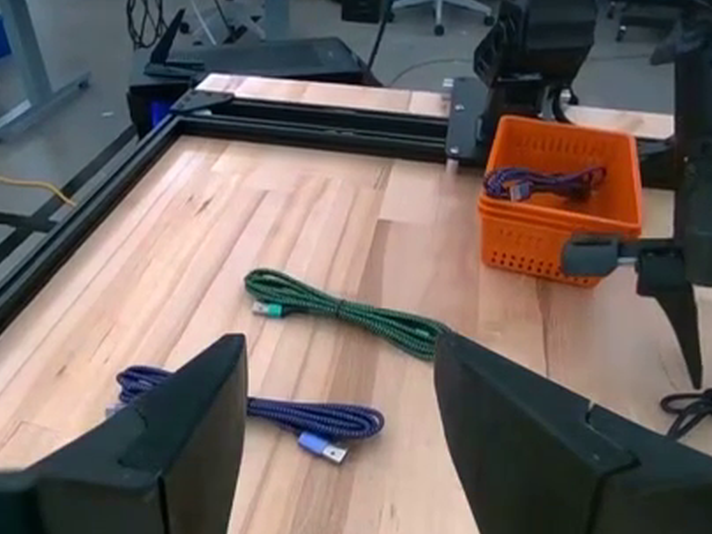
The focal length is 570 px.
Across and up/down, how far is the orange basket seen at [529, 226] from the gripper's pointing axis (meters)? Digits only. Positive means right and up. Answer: (0.170, -0.067)
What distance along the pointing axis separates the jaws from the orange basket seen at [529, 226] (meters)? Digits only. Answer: 0.327
